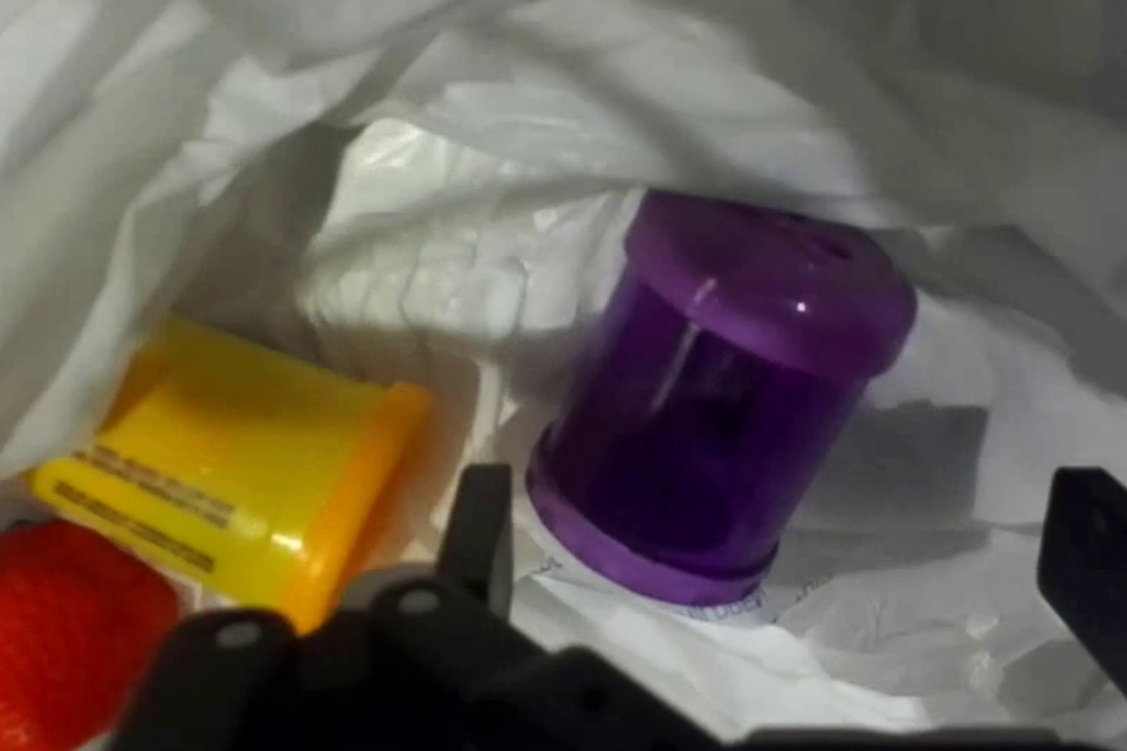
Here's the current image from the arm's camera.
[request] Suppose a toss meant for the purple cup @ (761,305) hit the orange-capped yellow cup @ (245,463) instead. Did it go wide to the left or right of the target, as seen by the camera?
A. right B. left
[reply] B
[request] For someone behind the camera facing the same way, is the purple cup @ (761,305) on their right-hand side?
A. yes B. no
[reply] A
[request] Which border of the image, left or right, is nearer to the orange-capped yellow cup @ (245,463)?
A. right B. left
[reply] B
